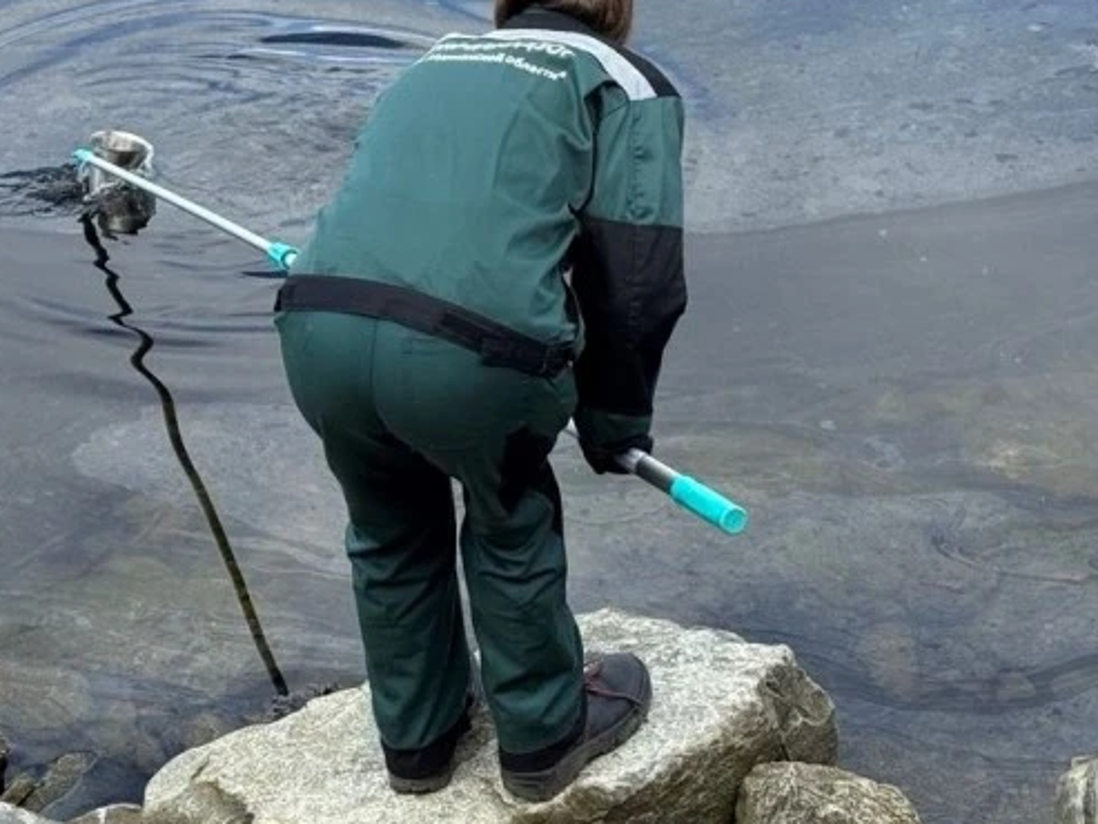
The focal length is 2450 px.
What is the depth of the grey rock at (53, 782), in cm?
391.0
